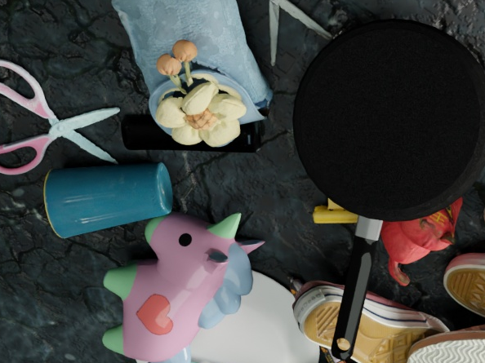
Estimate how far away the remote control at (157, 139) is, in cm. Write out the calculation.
Opposite edges: (121, 131), (262, 134)
True span across the line of sight ≈ 15.4 cm
Span in pixels = √((262 - 121)² + (134 - 131)²) = 141 px
Focal length ≈ 750 px
Distance = focal length × true span / span in pixels = 750 × 15.4 / 141 = 81.9 cm
